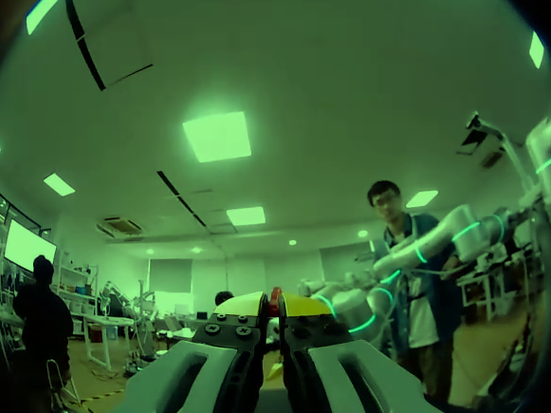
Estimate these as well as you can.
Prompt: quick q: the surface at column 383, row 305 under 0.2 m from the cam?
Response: nope

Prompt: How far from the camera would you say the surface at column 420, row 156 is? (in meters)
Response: 2.34 m

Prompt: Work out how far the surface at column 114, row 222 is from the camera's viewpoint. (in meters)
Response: 3.05 m

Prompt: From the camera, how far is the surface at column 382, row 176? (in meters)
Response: 2.78 m

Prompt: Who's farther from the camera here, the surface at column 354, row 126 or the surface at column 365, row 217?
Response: the surface at column 365, row 217

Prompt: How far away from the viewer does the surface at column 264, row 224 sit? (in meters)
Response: 3.89 m

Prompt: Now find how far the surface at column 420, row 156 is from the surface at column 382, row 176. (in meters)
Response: 0.72 m

